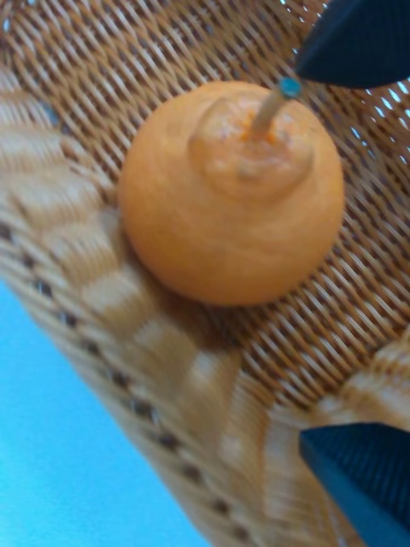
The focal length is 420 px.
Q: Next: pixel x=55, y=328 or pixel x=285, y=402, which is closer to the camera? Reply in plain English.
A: Pixel x=55, y=328, by the look of it.
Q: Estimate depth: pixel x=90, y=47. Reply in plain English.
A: I'd estimate 21.8 centimetres.
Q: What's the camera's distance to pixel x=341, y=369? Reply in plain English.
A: Around 21.1 centimetres.
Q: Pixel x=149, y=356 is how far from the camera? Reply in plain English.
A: 15.9 centimetres or so.
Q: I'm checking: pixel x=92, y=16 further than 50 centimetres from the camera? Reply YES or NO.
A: NO.
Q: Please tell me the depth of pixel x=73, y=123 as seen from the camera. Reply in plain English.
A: Approximately 21.6 centimetres.
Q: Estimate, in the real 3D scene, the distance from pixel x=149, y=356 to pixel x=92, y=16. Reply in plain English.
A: I'd say 17.7 centimetres.
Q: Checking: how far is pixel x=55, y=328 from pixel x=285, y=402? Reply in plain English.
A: Somewhere around 12.2 centimetres.
